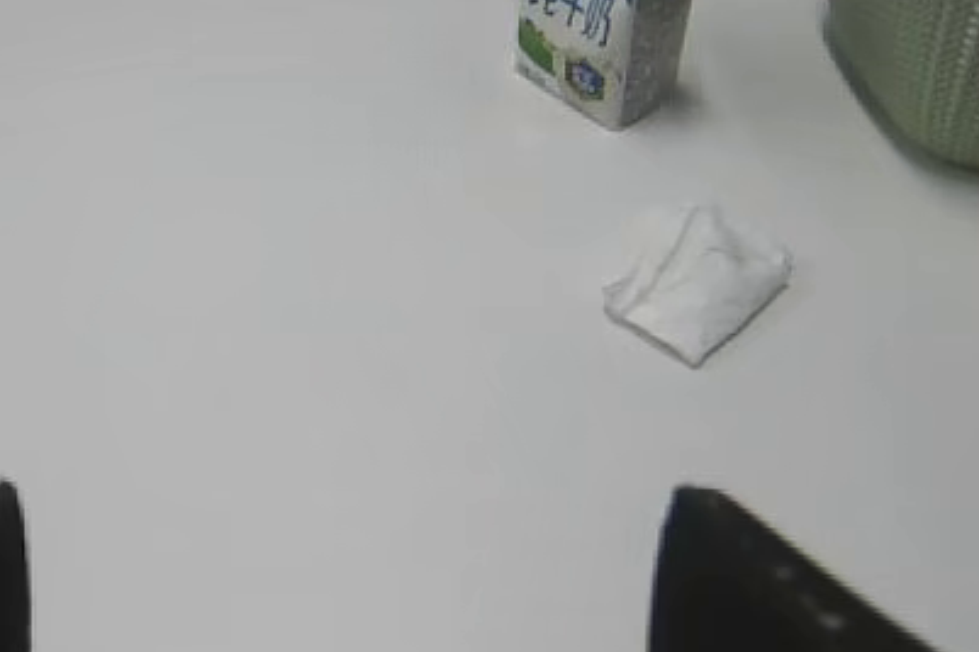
To line up with the flatter wad @ (695, 278), the gripper must shift right.
In the pointing direction, the distance still to close between the jaws and the flatter wad @ (695, 278) is 29.9 centimetres.
